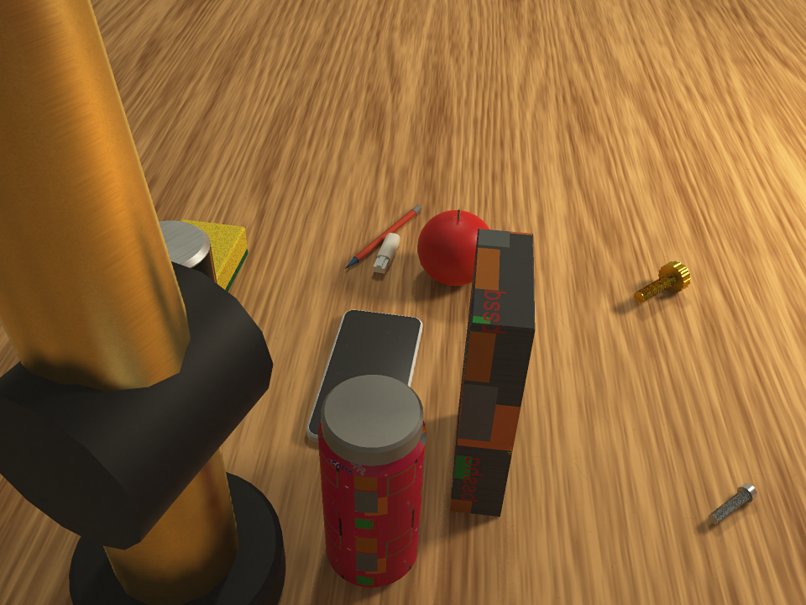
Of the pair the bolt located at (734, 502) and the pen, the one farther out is the pen.
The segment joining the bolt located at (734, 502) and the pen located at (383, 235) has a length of 40.3 cm.
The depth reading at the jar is 42.3 cm.
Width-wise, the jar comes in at 5.8 cm.
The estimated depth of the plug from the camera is 75.2 cm.
